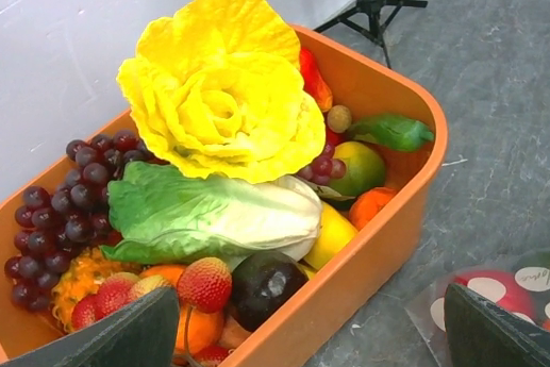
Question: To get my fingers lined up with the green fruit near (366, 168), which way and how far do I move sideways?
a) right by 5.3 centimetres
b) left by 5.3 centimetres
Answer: a

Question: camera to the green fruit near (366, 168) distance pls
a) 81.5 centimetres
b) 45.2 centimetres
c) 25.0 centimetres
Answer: b

